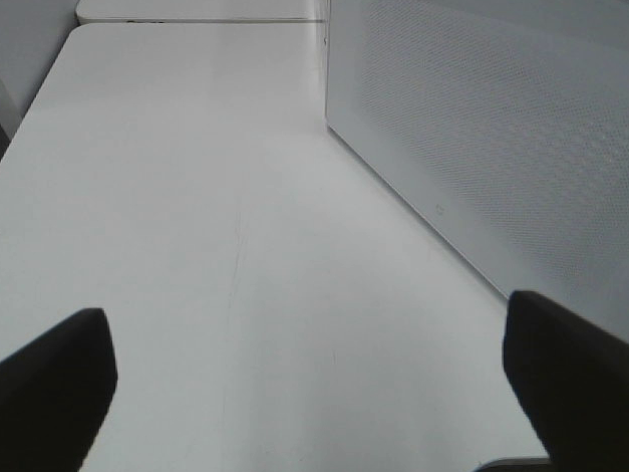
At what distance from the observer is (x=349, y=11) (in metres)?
0.422

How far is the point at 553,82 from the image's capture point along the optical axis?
288 mm

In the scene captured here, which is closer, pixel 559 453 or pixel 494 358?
pixel 559 453

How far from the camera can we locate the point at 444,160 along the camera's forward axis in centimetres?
39.6

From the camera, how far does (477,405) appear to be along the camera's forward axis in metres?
0.355

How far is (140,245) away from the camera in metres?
0.440

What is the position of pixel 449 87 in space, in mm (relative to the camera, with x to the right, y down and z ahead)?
(99, -108, 358)

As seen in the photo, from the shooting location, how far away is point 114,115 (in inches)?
21.80

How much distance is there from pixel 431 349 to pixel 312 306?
0.097 metres

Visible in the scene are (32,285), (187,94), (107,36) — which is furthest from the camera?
(107,36)

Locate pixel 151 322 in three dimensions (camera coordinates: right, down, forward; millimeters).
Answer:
(-127, 68, 392)

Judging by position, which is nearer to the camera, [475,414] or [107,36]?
[475,414]

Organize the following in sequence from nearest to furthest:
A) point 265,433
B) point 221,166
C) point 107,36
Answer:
1. point 265,433
2. point 221,166
3. point 107,36

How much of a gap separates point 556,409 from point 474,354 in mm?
289

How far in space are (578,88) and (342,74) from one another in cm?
24.2

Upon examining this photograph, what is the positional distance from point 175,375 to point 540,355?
0.308 meters

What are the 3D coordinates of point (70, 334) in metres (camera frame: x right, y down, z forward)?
(-0.050, 0.020, 0.103)

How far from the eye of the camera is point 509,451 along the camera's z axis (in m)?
0.337

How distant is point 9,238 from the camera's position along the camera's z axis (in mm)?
443

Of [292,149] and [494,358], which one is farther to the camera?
[292,149]

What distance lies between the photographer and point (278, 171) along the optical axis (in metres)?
0.500

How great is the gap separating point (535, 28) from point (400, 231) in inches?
8.25

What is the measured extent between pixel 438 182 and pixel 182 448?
0.910 feet
